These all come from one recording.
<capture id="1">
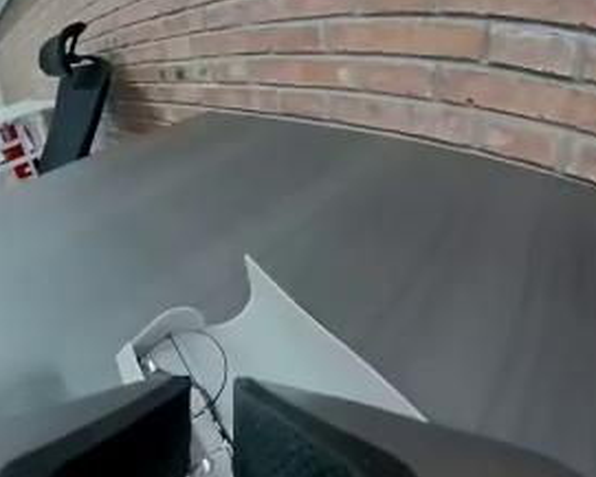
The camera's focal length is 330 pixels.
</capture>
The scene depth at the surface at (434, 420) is 7 inches.
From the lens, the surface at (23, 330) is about 8 inches away.
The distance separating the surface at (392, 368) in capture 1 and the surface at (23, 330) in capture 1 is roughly 10 inches.
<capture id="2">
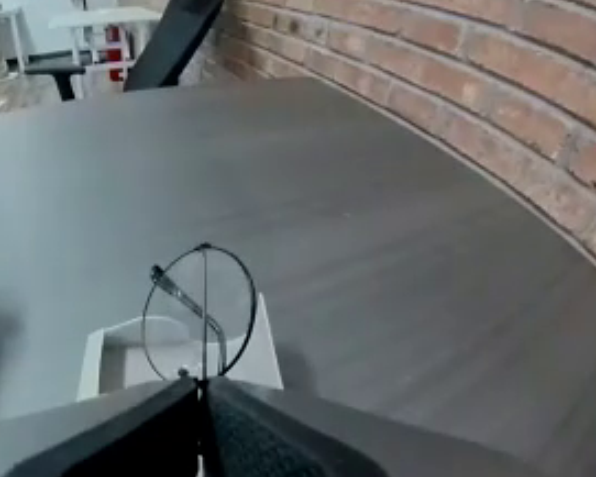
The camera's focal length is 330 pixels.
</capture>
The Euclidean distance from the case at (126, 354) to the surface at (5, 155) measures 13 inches.
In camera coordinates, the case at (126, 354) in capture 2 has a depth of 7 inches.
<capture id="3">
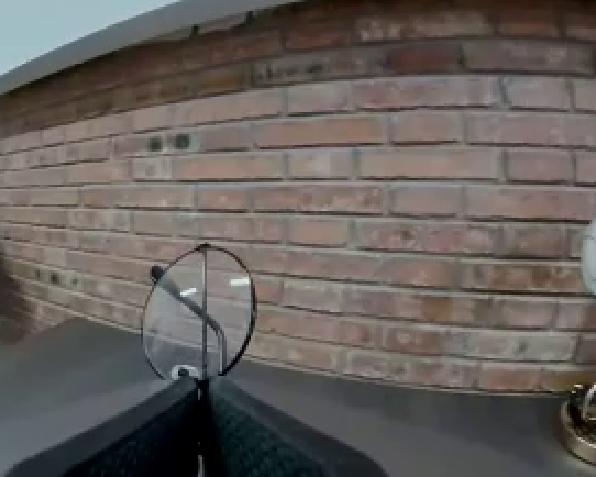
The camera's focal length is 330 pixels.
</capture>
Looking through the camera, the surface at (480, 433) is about 18 inches away.
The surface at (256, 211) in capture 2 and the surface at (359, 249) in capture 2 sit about 4 inches from each other.
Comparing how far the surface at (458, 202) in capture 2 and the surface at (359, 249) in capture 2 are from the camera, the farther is the surface at (458, 202) in capture 2.
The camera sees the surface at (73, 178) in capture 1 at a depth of 17 inches.
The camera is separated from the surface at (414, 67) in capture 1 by 18 inches.
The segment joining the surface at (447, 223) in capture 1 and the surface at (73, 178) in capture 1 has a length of 20 inches.
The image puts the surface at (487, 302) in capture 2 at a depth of 11 inches.
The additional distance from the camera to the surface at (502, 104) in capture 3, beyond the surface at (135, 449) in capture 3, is 17 inches.
